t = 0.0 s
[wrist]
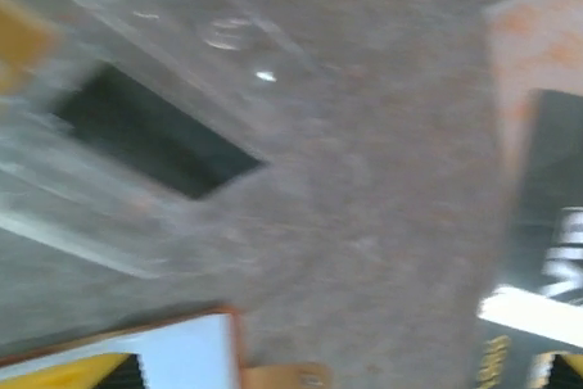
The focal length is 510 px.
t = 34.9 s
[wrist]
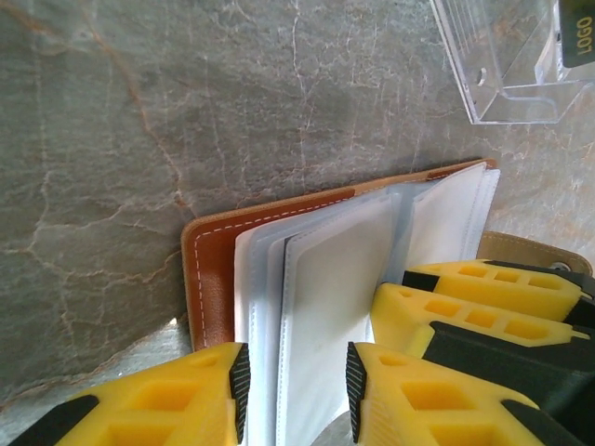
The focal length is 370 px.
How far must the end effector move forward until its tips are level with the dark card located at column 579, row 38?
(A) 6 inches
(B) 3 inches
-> B
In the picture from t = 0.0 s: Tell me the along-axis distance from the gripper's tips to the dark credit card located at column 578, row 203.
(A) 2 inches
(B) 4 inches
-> A
